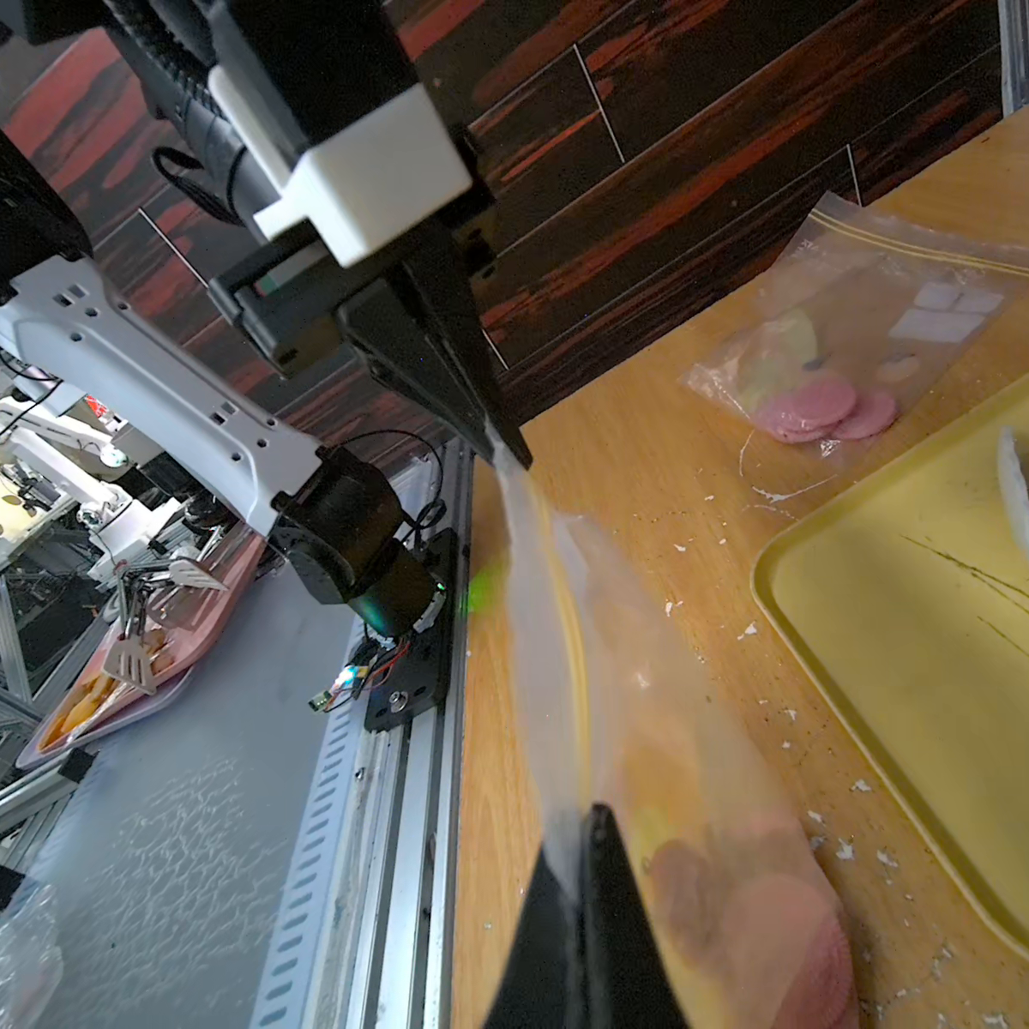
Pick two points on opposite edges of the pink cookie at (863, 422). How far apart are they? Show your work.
Actual size ≈ 4.2 cm
Edges: (848, 440), (889, 394)
Size in the image = √((889 − 848)² + (440 − 394)²) = 62 px
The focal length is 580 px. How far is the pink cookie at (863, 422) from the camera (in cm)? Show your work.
Distance from the camera = focal length × actual size / size in the image = 580 × 4.2 / 62 = 39.3 cm
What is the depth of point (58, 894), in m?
0.508
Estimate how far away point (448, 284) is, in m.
0.200
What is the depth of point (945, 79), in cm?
62.1
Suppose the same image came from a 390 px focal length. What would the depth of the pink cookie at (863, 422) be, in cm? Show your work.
Distance from the camera = focal length × actual size / size in the image = 390 × 4.2 / 62 = 26.4 cm
